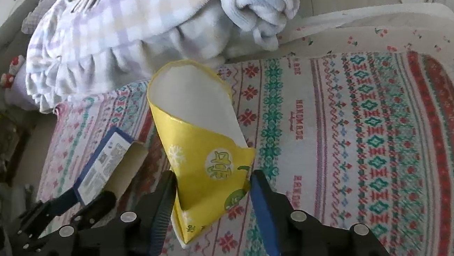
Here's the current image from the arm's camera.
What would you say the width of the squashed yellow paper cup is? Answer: Something like 44 mm.
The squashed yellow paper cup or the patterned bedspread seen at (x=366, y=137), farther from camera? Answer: The patterned bedspread sits farther back.
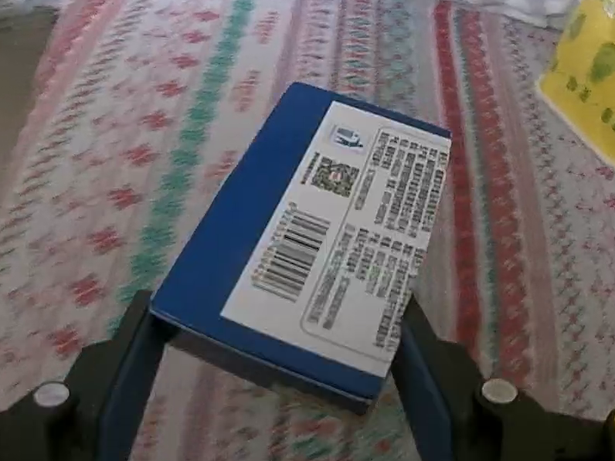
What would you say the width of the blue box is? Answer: Something like 54 mm.
